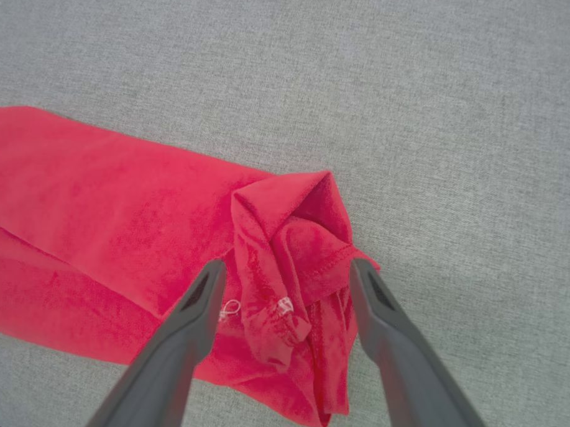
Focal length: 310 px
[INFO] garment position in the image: (69, 197)
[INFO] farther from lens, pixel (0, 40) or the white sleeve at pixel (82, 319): Not in view
